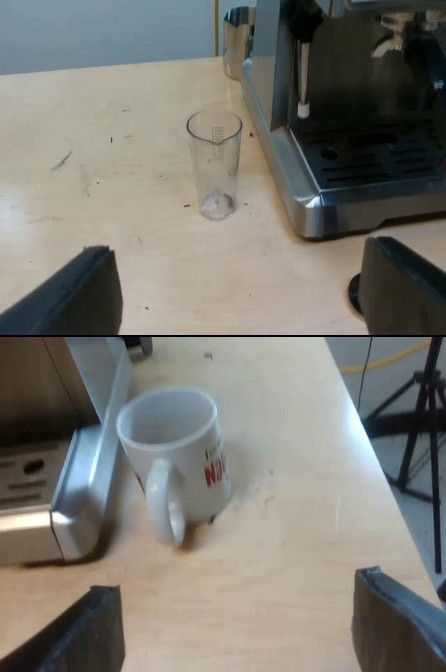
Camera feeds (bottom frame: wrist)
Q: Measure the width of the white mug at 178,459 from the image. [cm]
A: 7.6 centimetres
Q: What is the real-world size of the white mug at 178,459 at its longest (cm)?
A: 12.4 centimetres
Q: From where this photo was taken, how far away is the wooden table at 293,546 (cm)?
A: 36.2 centimetres
